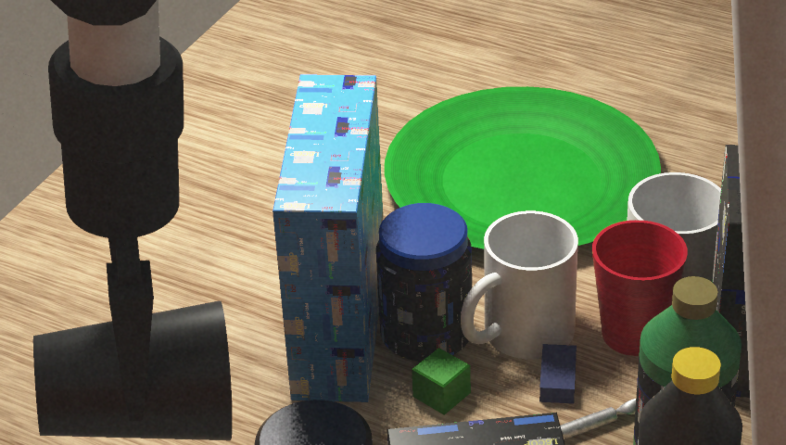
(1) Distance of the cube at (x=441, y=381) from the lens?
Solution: around 1.4 metres
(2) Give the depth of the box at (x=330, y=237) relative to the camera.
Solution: around 1.3 metres
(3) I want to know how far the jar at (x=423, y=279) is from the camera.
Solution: around 1.4 metres
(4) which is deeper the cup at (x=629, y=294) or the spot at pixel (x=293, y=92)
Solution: the spot at pixel (x=293, y=92)
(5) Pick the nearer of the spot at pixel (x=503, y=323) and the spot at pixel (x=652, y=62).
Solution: the spot at pixel (x=503, y=323)
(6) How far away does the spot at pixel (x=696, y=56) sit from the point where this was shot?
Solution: around 1.7 metres
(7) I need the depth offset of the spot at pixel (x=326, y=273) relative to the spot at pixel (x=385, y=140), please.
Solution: around -0.3 metres
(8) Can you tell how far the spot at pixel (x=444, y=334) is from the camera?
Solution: around 1.4 metres
